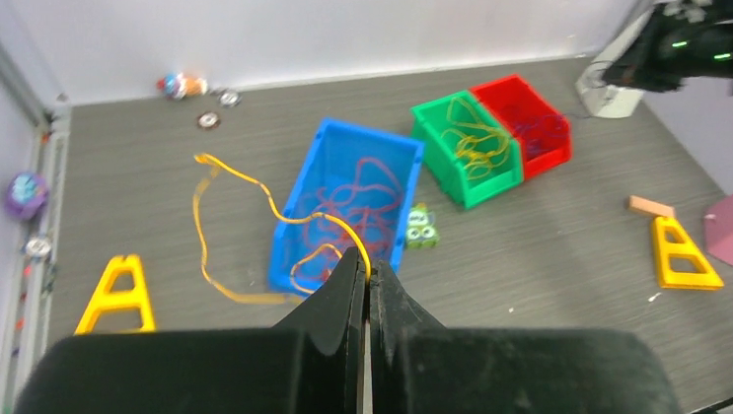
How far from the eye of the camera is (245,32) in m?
0.721

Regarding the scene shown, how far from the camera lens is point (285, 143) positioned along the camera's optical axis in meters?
0.724

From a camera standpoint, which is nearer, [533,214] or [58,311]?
[58,311]

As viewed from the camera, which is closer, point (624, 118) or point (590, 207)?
point (590, 207)

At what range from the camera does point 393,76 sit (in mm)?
853

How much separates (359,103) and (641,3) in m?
0.664

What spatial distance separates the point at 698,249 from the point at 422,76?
580 mm

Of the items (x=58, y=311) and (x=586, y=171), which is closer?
(x=58, y=311)

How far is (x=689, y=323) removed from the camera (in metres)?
0.611

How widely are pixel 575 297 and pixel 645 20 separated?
1.250 feet

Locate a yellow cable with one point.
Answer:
(242, 175)

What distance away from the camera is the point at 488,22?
848 mm

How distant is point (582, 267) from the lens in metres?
0.647

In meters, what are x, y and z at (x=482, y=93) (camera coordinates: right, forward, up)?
(0.206, 0.748, 0.201)

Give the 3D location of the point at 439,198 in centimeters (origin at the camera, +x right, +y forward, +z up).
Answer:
(11.9, 69.3, 1.4)

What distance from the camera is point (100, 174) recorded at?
2.139ft

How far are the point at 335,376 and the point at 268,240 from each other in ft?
1.926

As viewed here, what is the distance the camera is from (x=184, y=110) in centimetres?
74.2
